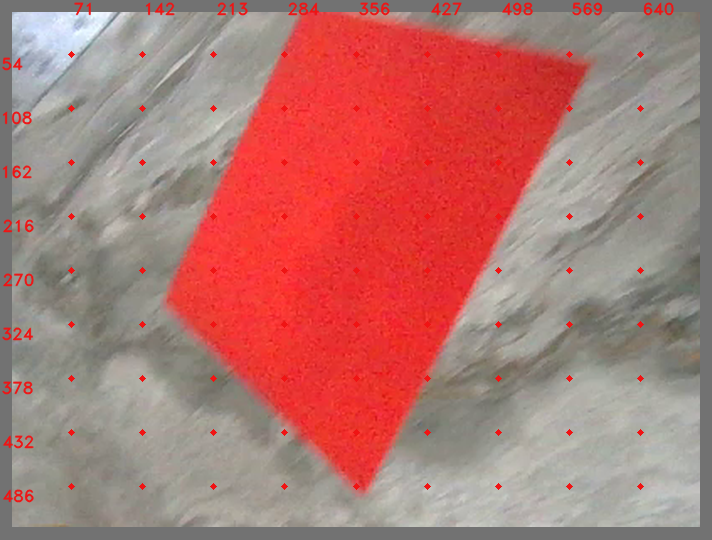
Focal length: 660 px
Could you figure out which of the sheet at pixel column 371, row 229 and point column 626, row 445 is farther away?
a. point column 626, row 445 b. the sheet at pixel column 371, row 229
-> b
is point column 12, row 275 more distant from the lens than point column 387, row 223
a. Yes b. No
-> a
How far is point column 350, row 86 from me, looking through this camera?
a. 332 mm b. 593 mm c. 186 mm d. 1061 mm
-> a
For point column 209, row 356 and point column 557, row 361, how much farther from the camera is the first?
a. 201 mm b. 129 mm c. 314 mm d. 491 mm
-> b
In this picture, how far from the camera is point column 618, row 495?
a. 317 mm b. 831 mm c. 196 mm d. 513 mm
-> c
